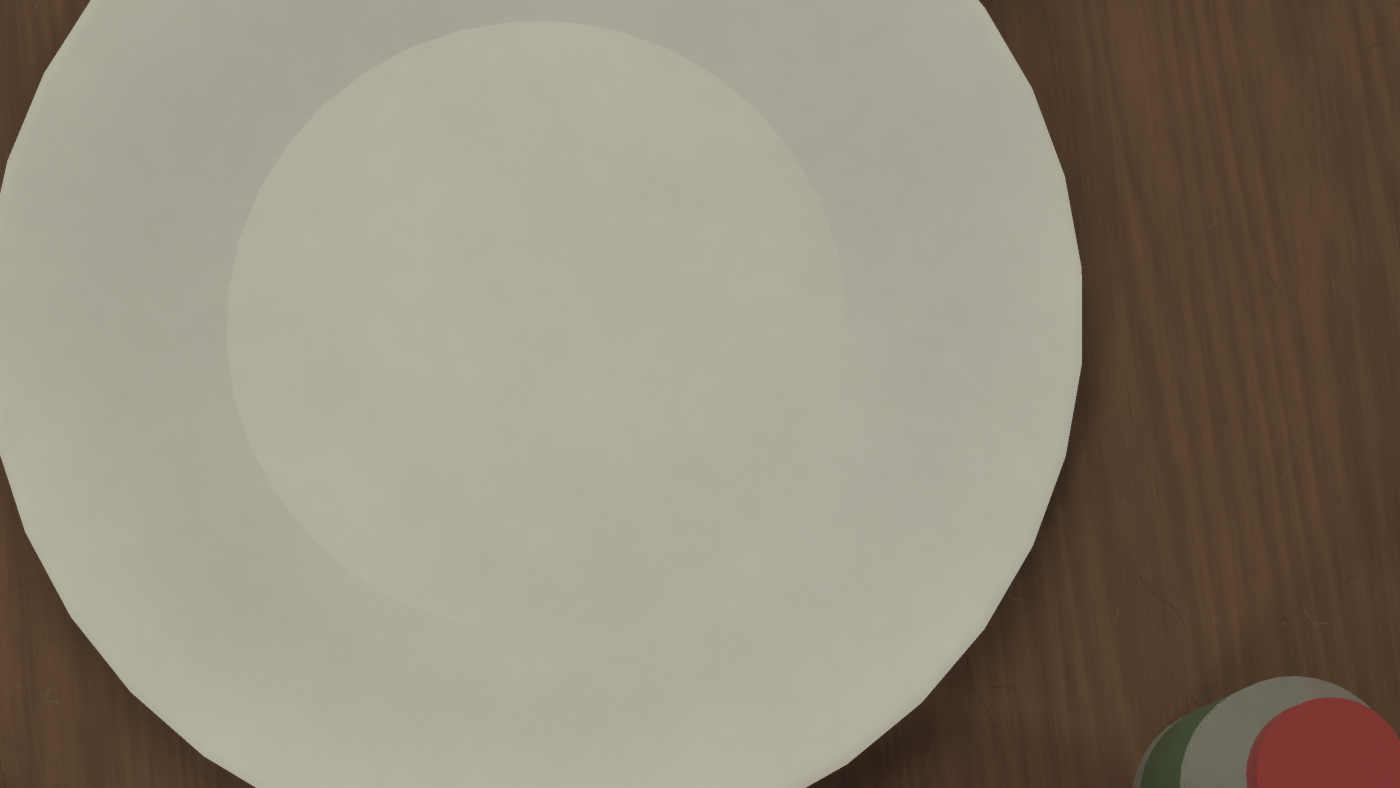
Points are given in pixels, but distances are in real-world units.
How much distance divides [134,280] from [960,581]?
8.08 inches

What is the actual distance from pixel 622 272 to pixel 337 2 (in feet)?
0.31

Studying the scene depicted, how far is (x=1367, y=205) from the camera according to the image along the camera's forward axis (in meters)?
0.89

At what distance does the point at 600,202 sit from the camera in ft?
2.88

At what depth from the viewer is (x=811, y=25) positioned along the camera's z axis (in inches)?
34.59

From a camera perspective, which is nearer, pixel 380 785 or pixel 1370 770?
pixel 1370 770

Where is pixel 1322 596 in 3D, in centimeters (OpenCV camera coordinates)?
(14.6, 4.8, 87.1)

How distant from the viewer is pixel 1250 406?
2.880 feet

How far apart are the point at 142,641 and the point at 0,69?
146 millimetres

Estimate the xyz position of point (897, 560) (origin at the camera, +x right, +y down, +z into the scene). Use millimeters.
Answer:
(46, 39, 857)

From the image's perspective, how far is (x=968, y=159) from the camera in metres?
0.87

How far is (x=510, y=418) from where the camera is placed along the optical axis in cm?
87.1

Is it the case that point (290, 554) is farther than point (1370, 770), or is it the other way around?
point (290, 554)

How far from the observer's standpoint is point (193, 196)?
874mm

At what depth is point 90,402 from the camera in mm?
859

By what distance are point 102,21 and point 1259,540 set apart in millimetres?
297
